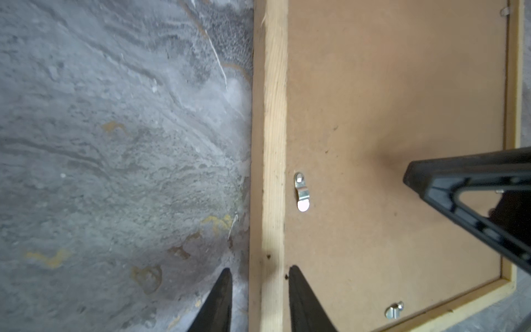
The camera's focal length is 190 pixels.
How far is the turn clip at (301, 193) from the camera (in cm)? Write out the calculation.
True size: about 2.4 cm
Endpoints: (299, 172), (304, 211)
Apparent size = sqrt((304 - 299)^2 + (211 - 172)^2) = 39 px
Distance = focal length * true size / apparent size = 190 * 2.4 / 39 = 11.7 cm
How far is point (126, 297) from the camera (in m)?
0.096
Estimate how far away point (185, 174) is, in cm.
10.6
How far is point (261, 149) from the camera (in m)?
0.103
